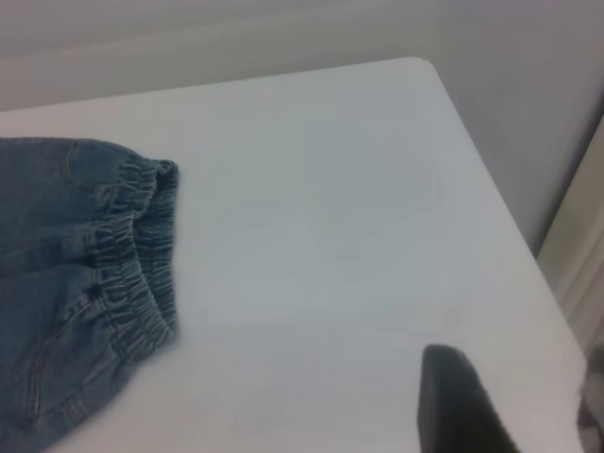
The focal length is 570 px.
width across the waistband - 7.1 cm
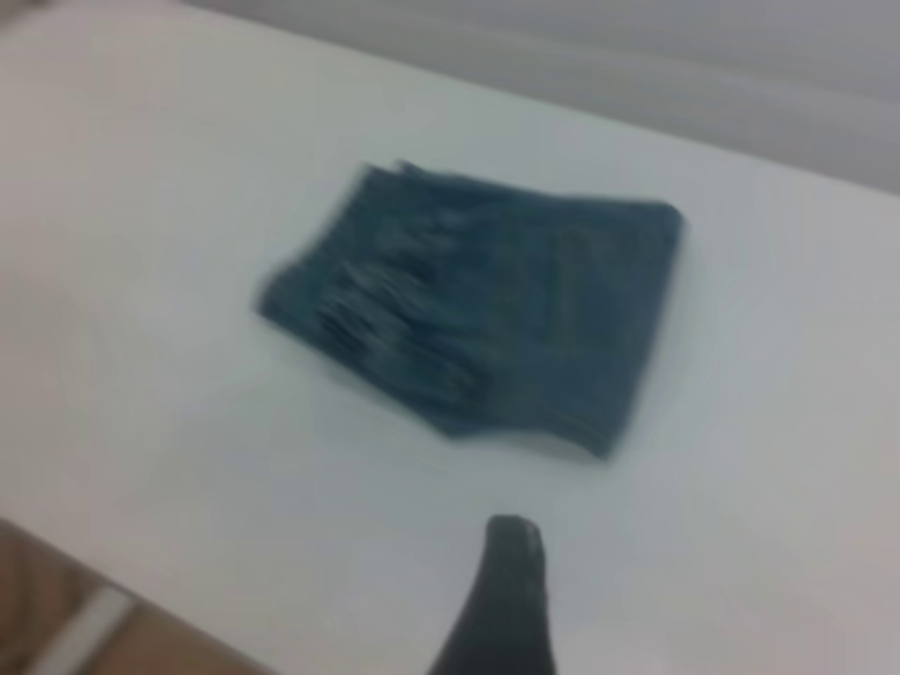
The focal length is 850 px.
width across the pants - 28.9 cm
